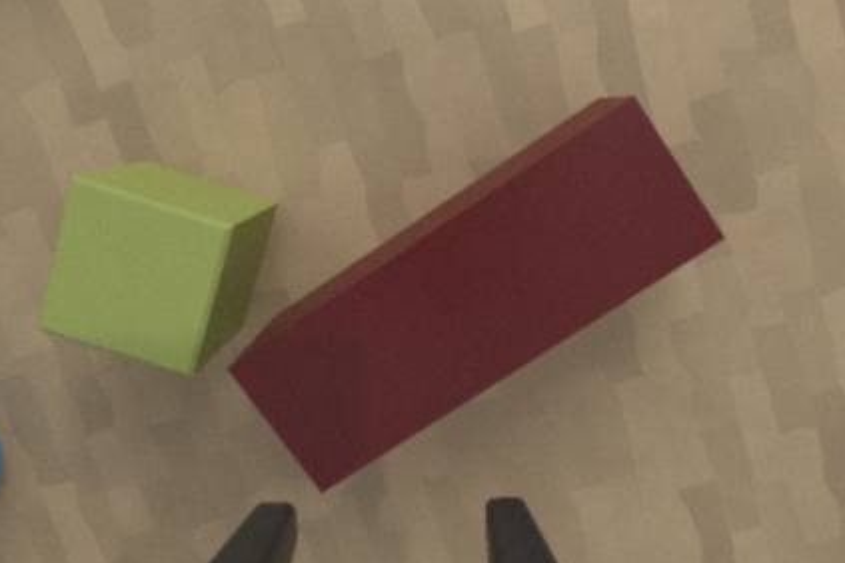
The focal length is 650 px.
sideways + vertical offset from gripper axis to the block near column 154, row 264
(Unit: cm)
left 7.1 centimeters and up 2.4 centimeters

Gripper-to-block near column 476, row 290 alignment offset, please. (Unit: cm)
right 1.8 centimeters and up 1.7 centimeters

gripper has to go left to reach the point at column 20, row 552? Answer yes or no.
yes

